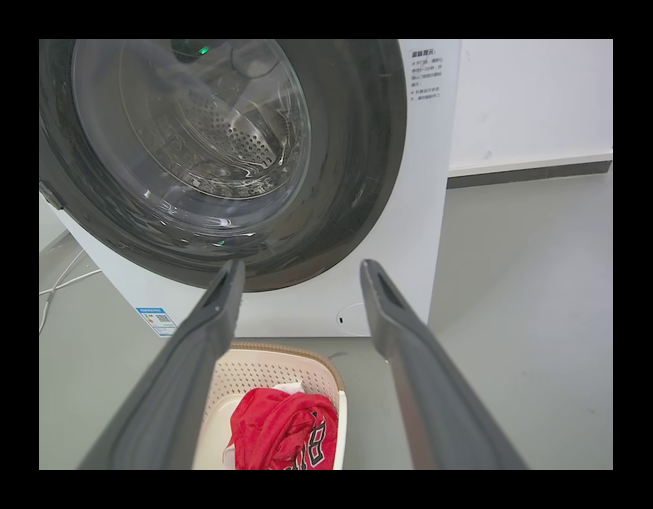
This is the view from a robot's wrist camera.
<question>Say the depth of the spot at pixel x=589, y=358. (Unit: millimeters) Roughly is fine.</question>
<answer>564</answer>
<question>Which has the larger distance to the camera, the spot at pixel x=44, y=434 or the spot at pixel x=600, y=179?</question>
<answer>spot at pixel x=600, y=179</answer>
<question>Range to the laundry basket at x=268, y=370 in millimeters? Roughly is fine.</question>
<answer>525</answer>
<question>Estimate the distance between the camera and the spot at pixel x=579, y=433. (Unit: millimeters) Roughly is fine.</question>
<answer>480</answer>
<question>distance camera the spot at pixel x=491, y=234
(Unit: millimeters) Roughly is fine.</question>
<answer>851</answer>
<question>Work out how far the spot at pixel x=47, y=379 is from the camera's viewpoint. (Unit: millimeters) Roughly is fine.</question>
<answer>683</answer>
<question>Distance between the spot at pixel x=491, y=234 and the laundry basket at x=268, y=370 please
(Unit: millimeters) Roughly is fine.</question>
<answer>697</answer>
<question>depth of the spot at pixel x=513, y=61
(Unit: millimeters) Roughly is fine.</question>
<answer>785</answer>
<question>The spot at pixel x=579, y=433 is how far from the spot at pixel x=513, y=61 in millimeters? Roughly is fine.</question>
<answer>843</answer>
